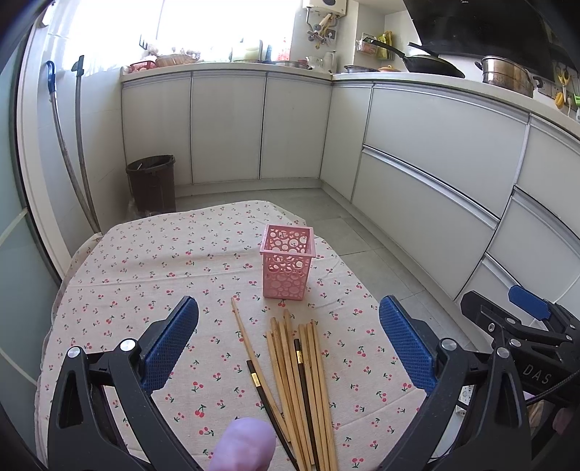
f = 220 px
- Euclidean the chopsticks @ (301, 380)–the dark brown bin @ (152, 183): 965 millimetres
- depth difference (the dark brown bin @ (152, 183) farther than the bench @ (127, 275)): 493 millimetres
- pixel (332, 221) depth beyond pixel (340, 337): 840 millimetres
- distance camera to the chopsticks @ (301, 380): 244 millimetres
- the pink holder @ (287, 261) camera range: 317 millimetres
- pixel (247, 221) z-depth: 549 millimetres
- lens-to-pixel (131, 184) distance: 843 millimetres
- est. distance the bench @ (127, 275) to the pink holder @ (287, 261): 322 millimetres
